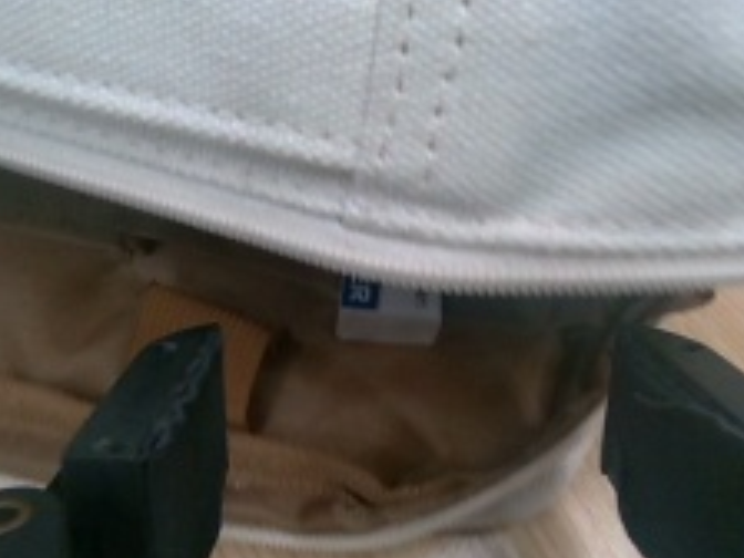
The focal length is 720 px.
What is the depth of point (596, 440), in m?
0.126
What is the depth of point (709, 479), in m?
0.076
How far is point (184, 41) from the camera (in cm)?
6.9
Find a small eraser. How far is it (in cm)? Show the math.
Pixel: (386, 313)
Endpoints: (339, 307), (441, 320)
Apparent size = sqrt((441 - 339)**2 + (320 - 307)**2) = 103 px
Actual size ~ 1.9 cm
Depth = focal length * actual size / apparent size = 720 * 1.9 / 103 = 13.3 cm
